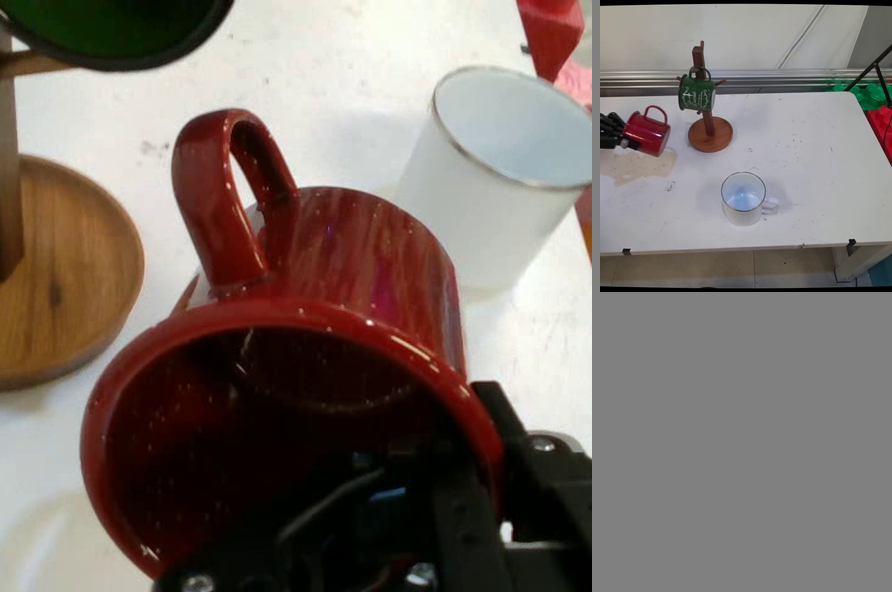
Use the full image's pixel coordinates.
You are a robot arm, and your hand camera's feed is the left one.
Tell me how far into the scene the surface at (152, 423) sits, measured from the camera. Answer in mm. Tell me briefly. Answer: The surface at (152, 423) lies at roughly 182 mm from the camera.
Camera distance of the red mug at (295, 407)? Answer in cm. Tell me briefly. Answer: The distance from the camera to the red mug at (295, 407) is 22.0 cm.
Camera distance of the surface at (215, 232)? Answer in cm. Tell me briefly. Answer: The surface at (215, 232) is at a depth of 14.2 cm.
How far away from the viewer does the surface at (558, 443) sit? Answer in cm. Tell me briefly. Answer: Along the camera's viewing axis, the surface at (558, 443) is 13.7 cm out.
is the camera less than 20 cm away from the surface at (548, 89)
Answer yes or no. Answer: no
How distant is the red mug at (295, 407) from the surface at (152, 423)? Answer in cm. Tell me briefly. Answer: The distance from the surface at (152, 423) to the red mug at (295, 407) is 5.1 cm.
